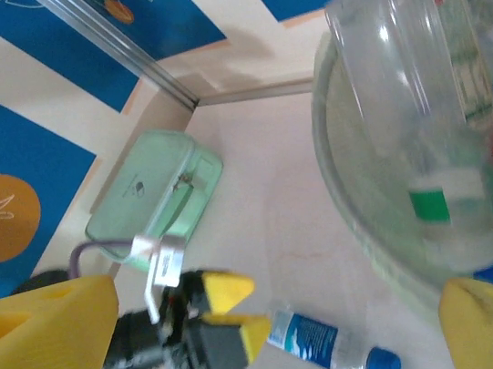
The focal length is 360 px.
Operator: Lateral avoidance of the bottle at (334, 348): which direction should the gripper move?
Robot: left
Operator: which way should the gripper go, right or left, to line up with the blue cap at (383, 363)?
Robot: right
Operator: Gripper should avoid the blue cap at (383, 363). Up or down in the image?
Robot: up
